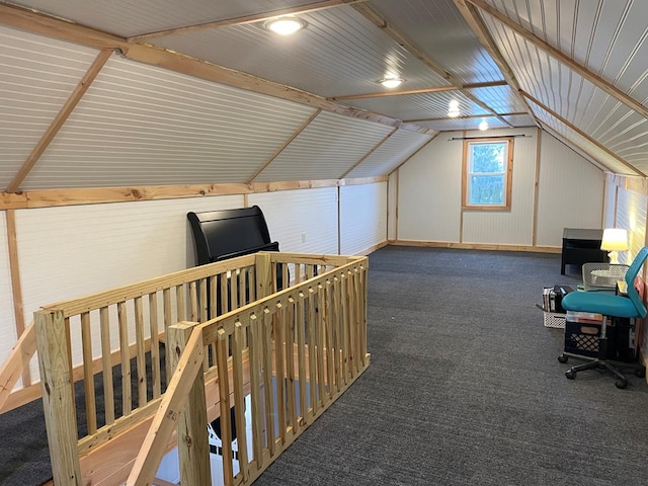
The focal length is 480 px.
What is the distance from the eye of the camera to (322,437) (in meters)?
2.73

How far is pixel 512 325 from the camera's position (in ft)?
15.3

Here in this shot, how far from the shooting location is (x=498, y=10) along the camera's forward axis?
1899 mm

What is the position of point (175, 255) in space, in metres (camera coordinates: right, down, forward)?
(-1.36, 0.12, 4.40)

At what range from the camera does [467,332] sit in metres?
4.50

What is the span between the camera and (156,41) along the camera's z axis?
2.67 m

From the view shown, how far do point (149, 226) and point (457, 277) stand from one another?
4331 mm

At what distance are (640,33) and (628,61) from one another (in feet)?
0.96

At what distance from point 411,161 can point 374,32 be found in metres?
6.74

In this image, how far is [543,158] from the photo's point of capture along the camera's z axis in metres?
8.36

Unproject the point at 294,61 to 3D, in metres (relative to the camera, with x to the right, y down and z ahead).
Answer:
(-0.20, -1.24, 3.26)

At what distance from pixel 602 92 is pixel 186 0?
1898 mm

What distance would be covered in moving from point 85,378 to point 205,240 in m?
1.97

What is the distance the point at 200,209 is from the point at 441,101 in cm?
280

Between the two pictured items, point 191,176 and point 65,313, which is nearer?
point 65,313

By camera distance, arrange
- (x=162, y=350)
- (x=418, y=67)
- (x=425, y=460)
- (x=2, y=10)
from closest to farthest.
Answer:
1. (x=2, y=10)
2. (x=425, y=460)
3. (x=418, y=67)
4. (x=162, y=350)

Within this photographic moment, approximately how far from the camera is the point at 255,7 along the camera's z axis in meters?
2.21

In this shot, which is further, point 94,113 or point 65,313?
point 94,113

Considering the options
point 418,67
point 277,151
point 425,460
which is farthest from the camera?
point 277,151

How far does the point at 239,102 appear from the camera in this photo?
149 inches

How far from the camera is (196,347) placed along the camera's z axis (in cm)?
195

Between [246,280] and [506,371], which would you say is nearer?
[506,371]

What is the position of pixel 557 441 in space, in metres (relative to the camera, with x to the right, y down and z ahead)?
(1.30, 1.11, 2.66)
